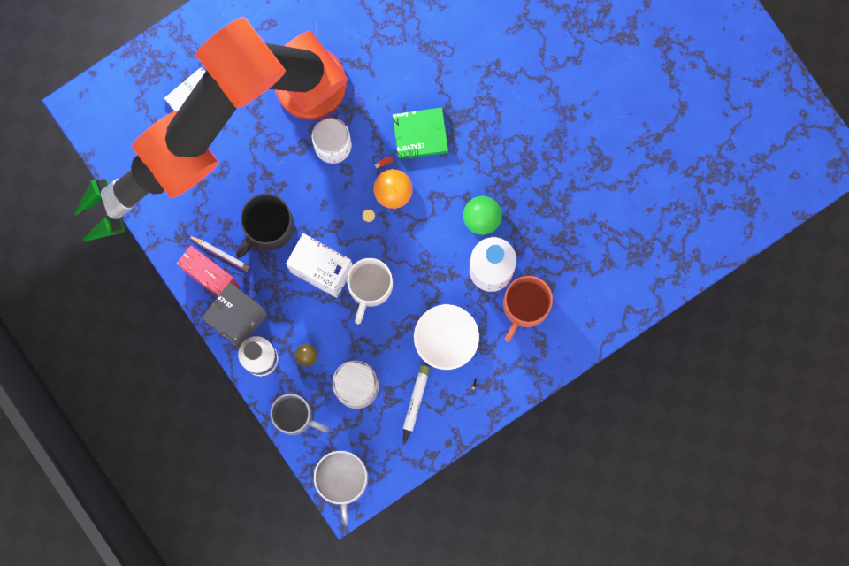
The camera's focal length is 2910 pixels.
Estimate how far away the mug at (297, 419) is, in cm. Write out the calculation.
Actual size ≈ 6.2 cm
Endpoints: (282, 432), (310, 409)
Size in the image = √((310 − 282)² + (432 − 409)²) = 36 px
Distance from the camera = focal length × actual size ÷ size in the image = 2910 × 6.2 ÷ 36 = 501.2 cm
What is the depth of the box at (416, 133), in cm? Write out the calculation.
Actual size ≈ 8.7 cm
Endpoints: (395, 137), (445, 129)
Size in the image = √((445 − 395)² + (137 − 129)²) = 51 px
Distance from the camera = focal length × actual size ÷ size in the image = 2910 × 8.7 ÷ 51 = 496.4 cm
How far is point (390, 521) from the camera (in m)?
5.63
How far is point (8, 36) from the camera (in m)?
5.71
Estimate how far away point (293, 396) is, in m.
4.97
